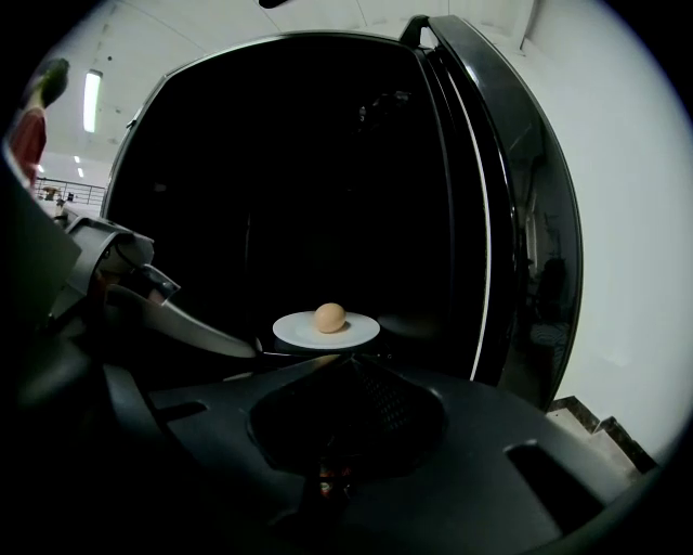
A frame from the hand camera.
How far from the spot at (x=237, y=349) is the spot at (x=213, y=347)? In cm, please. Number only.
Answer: 1.4
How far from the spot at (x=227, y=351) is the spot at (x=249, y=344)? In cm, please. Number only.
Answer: 1.6
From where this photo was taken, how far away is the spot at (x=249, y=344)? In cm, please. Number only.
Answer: 9.2
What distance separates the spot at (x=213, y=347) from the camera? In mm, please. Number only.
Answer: 71
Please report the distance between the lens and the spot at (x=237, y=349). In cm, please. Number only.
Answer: 8.2
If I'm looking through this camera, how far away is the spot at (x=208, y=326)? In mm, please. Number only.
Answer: 73
